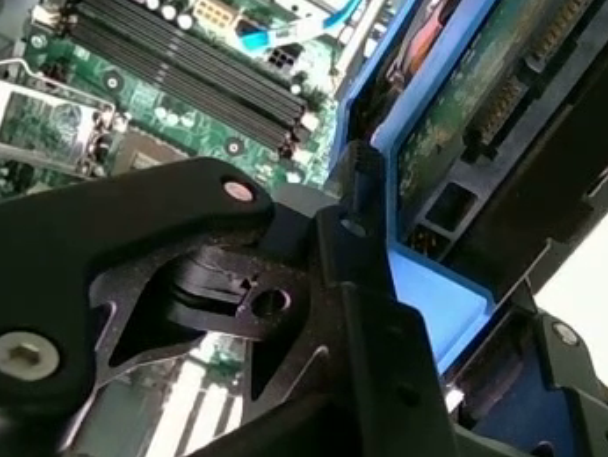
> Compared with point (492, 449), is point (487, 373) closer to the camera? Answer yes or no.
No
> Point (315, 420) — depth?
~81 mm
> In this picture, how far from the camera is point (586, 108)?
~118 mm
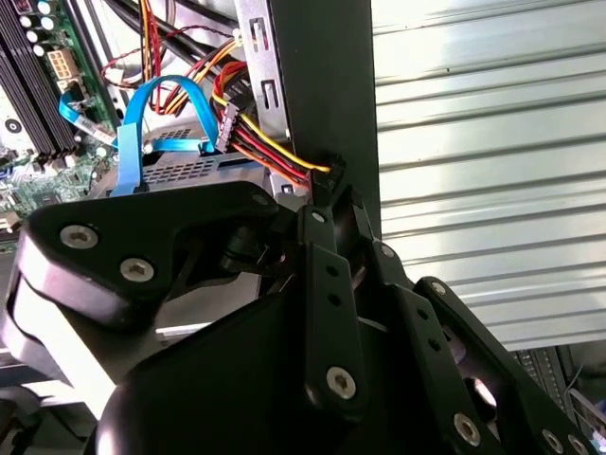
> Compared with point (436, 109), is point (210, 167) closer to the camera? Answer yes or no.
Yes
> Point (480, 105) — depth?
~327 mm
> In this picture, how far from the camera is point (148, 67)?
~229 mm
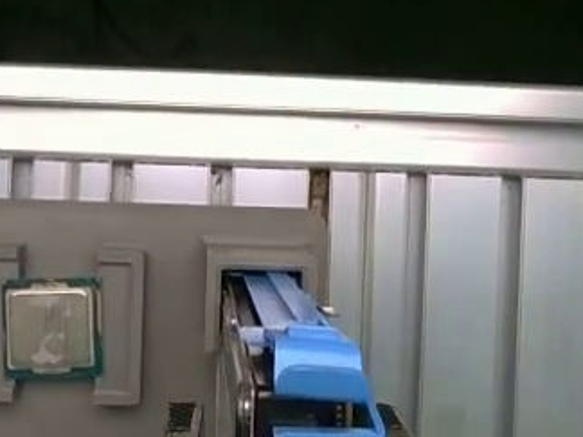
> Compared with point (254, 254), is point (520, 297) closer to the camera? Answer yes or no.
No
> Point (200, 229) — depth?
~278 mm
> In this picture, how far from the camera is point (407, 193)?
~293 mm
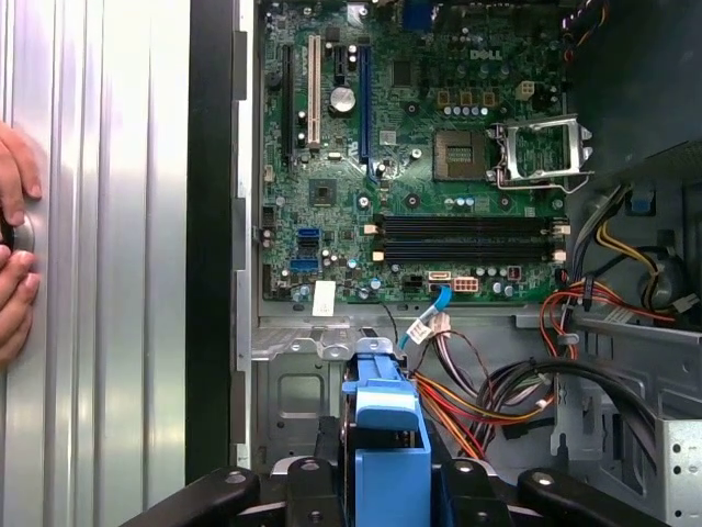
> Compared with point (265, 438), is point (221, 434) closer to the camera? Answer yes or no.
Yes
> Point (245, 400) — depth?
~190 mm
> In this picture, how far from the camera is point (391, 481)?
~118 mm
